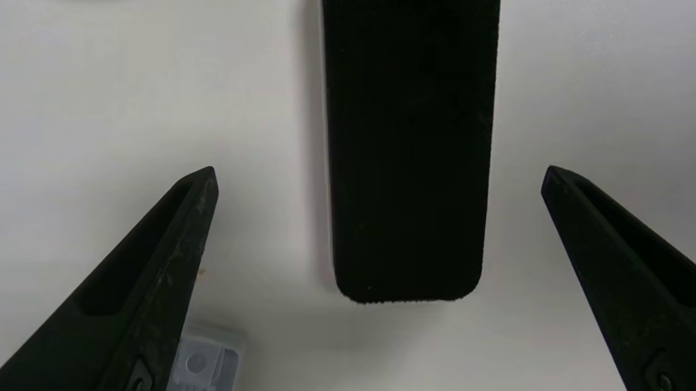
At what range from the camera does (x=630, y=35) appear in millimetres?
171

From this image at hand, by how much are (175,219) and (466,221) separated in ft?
0.33

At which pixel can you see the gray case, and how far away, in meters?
(203, 383), 0.210 meters

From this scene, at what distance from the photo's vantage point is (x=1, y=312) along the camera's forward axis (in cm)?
21.6

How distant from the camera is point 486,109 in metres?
0.15

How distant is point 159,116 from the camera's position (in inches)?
7.17

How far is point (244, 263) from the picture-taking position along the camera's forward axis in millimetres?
205

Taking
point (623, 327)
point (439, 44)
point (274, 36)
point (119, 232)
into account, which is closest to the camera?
point (623, 327)

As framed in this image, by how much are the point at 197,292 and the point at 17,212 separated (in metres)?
0.09

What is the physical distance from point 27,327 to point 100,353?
200 millimetres

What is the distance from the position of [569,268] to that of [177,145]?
0.18 metres

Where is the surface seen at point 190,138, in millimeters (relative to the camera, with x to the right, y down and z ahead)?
(-66, -24, 185)

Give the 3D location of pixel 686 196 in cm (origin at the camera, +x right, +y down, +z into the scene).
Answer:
(14.7, 0.1, 19.3)

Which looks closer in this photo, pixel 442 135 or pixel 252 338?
pixel 442 135

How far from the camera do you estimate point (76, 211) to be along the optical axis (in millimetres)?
197

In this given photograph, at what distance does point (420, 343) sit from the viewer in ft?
0.72

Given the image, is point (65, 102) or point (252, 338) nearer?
point (65, 102)

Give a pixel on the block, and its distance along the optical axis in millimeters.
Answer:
[410, 114], 146 millimeters

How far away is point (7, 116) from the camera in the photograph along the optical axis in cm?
18.2
